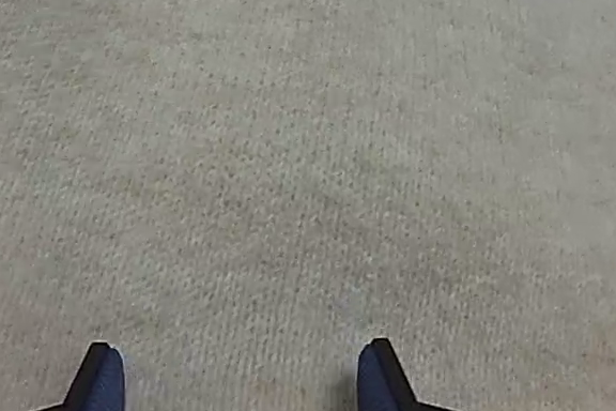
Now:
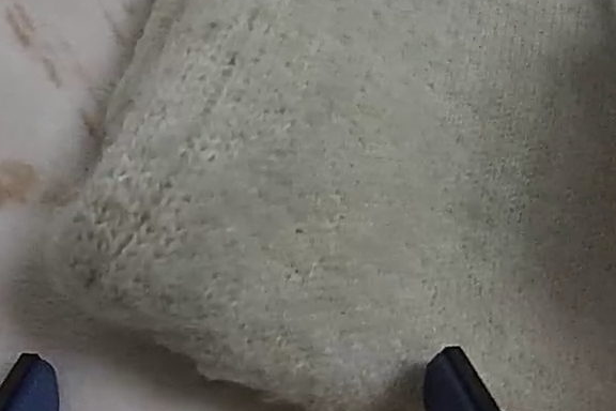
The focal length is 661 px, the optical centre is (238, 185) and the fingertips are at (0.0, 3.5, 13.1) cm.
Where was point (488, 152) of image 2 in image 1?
[158, 237]
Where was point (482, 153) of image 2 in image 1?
[149, 241]
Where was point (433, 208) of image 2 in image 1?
[70, 331]
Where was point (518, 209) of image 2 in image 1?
[205, 293]
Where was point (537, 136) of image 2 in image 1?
[224, 196]
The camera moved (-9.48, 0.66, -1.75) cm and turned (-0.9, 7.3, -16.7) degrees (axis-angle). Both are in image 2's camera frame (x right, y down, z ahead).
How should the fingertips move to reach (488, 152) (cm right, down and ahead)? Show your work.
Same point in image 1: (158, 237)
Lens distortion: significant, but it mostly cancels in the depth
Without the rotation = (158, 237) rotated by (0.9, -7.3, 16.7) degrees = (62, 190)
Shift in x = 62 - 488 = -426 px
Pixels from centre = 62 - 238 = -176 px
Depth = (focal length * move right - pixels from centre * move ahead) / shift = (661 * (-9.48) - (-176) * (-1.75)) / (-426) = (-6266.28 - 308) / (-426) = -6574.28 / (-426) = 15.4 cm
Right of the camera ≈ 6.2 cm
Down from the camera ≈ -0.8 cm
From the fingertips = (right, down, depth) - fingertips = (6.2, -0.8, 15.4) - (0.0, 3.5, 13.1) = (6.2, -4.3, 2.3) cm
Is that point where the fingertips would close? no
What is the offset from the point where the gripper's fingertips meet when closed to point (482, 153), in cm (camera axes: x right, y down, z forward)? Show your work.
Same point in image 1: (149, 241)
Lens distortion: small
Without the rotation = (149, 241) rotated by (0.9, -7.3, 16.7) degrees = (51, 191)
Shift in x = 51 - 482 = -431 px
Pixels from centre = 51 - 238 = -187 px
Depth = (focal length * move right - pixels from centre * move ahead) / shift = (661 * (-9.48) - (-187) * (-1.75)) / (-431) = (-6266.28 - 327.25) / (-431) = -6593.53 / (-431) = 15.3 cm
Right of the camera ≈ 5.9 cm
Down from the camera ≈ -0.8 cm
From the fingertips = (right, down, depth) - fingertips = (5.9, -0.8, 15.3) - (0.0, 3.5, 13.1) = (5.9, -4.3, 2.2) cm
Is that point where the fingertips would close? no
